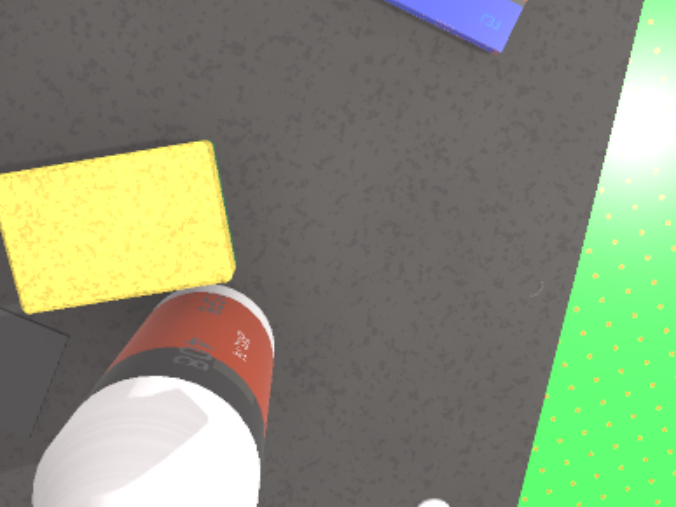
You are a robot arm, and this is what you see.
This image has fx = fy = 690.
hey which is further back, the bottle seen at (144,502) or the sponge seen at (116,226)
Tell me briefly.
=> Looks like the sponge.
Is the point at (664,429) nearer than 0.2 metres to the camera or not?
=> no
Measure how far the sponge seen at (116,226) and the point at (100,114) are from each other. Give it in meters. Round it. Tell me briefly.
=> Roughly 0.05 metres.
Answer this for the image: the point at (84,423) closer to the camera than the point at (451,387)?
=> yes
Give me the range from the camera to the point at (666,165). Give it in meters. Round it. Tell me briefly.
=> It's about 0.31 metres away.
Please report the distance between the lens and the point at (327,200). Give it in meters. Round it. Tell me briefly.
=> Maybe 0.30 metres.
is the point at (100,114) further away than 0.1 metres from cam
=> yes
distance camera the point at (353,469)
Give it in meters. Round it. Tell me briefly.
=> The depth is 0.32 metres.
